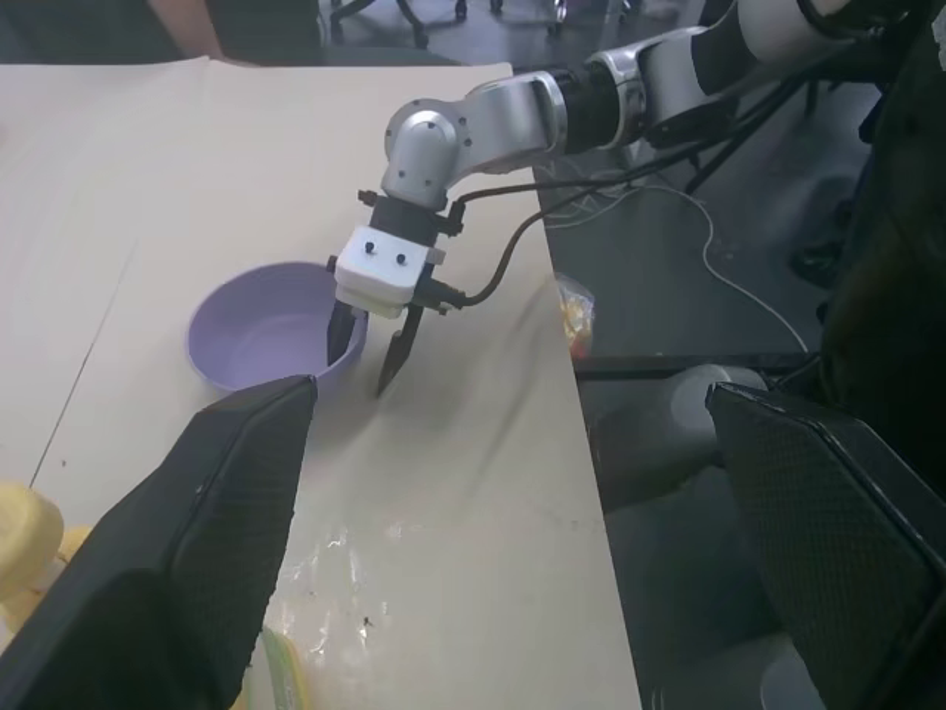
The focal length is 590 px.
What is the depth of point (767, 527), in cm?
8.4
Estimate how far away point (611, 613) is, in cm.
33.6
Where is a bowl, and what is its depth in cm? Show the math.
Pixel: (257, 332)
Opposite edges: (191, 324), (366, 330)
Span in pixels = sqrt((366 - 191)^2 + (330 - 324)^2) = 175 px
True span ≈ 12.4 cm
Depth = focal length * true span / span in pixels = 590 * 12.4 / 175 = 41.8 cm
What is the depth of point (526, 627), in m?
0.330
